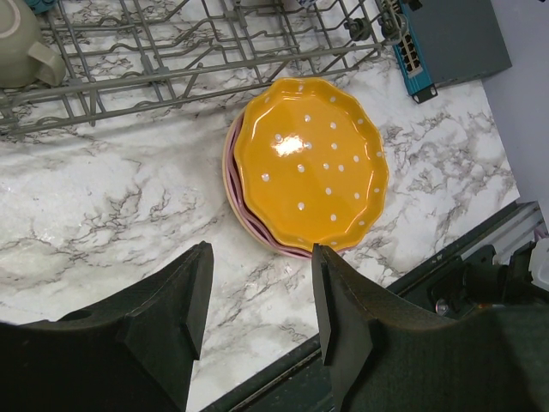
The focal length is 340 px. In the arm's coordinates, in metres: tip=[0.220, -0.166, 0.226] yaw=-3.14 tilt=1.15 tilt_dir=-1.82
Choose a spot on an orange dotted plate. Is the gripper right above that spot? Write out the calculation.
Orange dotted plate: pixel (311, 163)
Where the gripper would land: (165, 269)
Offset right in the picture ≈ 0.141 m
Offset up in the picture ≈ 0.119 m
Picture right, in the arm's axes = (cos(yaw), sin(yaw)) = (cos(-3.14), sin(-3.14)) = (-1.000, -0.002)
Picture up, in the arm's axes = (-sin(yaw), cos(yaw)) = (0.002, -1.000)
Move = offset right · picture right + offset up · picture up = 0.141 · (-1.000, -0.002) + 0.119 · (0.002, -1.000) = (-0.141, -0.119) m
Target = tip + move = (0.220, -0.166) + (-0.141, -0.119) = (0.079, -0.285) m
Distance to move = √((-0.141)² + (-0.119)²) = 0.185 m
Lined up (within 0.02 m)? 0.185 ≥ 0.02, so no
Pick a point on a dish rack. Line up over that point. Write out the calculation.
Dish rack: pixel (138, 56)
Where the gripper would land: (165, 269)
Offset right in the picture ≈ -0.046 m
Offset up in the picture ≈ 0.218 m
Picture right, in the arm's axes = (cos(yaw), sin(yaw)) = (cos(-3.14), sin(-3.14)) = (-1.000, -0.002)
Picture up, in the arm's axes = (-sin(yaw), cos(yaw)) = (0.002, -1.000)
Move = offset right · picture right + offset up · picture up = -0.046 · (-1.000, -0.002) + 0.218 · (0.002, -1.000) = (0.046, -0.218) m
Target = tip + move = (0.220, -0.166) + (0.046, -0.218) = (0.266, -0.384) m
Distance to move = √(0.046² + (-0.218)²) = 0.223 m
Lined up before moving (within 0.02 m)? 0.223 ≥ 0.02, so no
